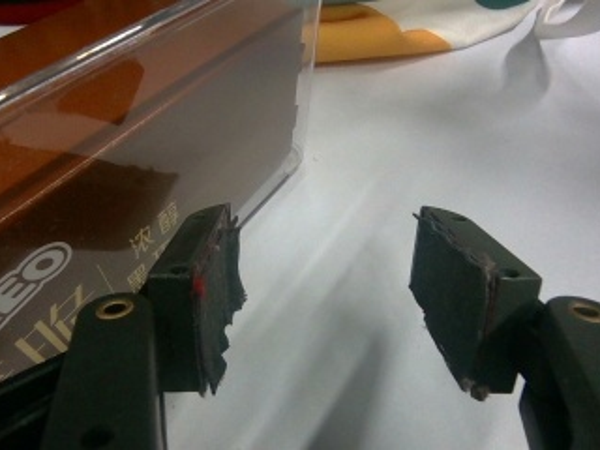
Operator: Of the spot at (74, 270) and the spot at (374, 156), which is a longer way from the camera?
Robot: the spot at (374, 156)
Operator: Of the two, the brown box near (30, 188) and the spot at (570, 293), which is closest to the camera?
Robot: the brown box near (30, 188)
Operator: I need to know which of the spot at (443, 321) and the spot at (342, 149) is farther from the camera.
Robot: the spot at (342, 149)
